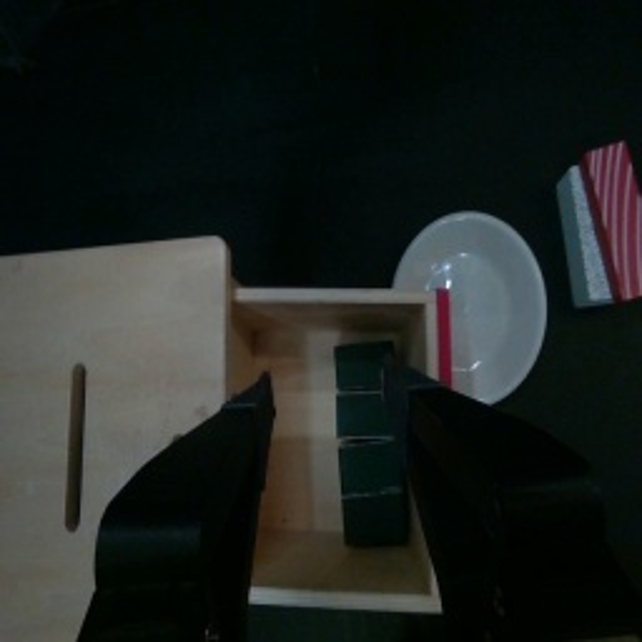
The straight-line distance between pixel (x=144, y=169) and the white plate at pixel (x=485, y=302) is 28.8 cm.
Pixel (x=364, y=129) lies at roughly 31.6 cm from the camera.
Pixel (x=552, y=63) and pixel (x=229, y=126) sit about 26.2 cm from each other.
The white plate at pixel (x=485, y=302) is at a depth of 28.7 cm.
Measured point to point, pixel (x=405, y=151) and pixel (x=364, y=129) are 3.5 cm apart.
